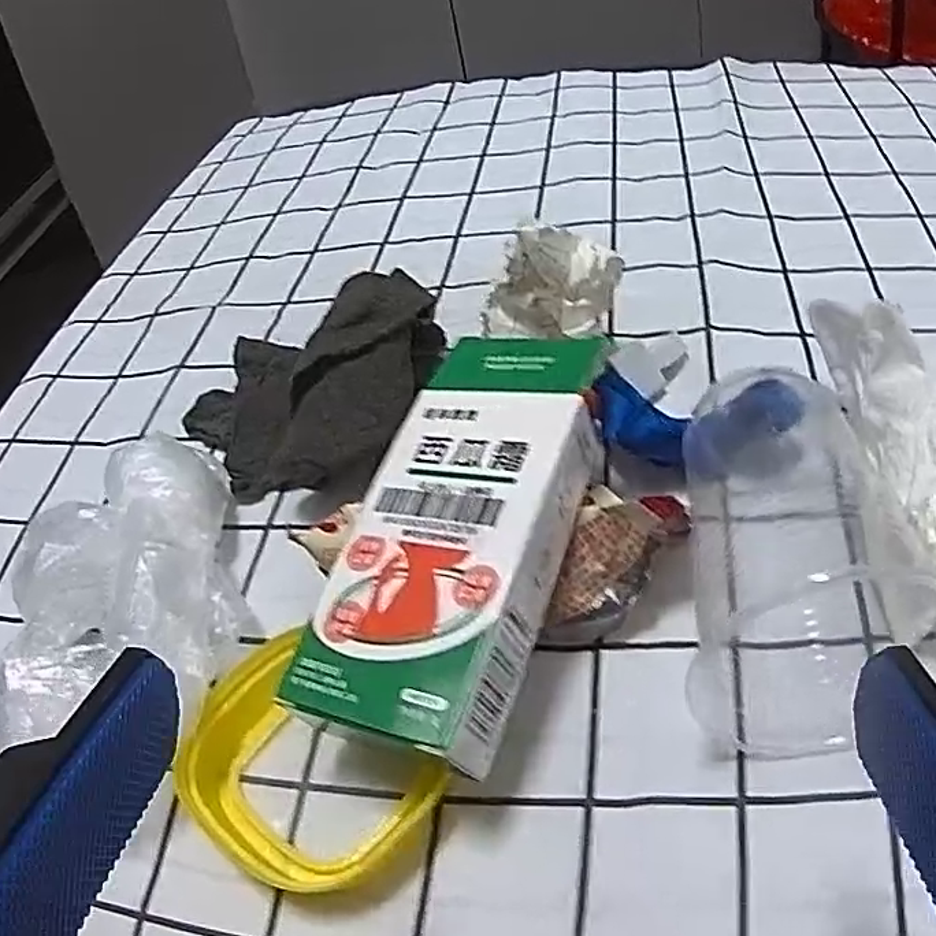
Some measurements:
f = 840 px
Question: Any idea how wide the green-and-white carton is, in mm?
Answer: 54 millimeters.

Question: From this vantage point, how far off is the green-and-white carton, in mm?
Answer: 188 millimeters.

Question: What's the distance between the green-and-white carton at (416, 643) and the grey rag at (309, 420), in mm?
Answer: 110 millimeters.

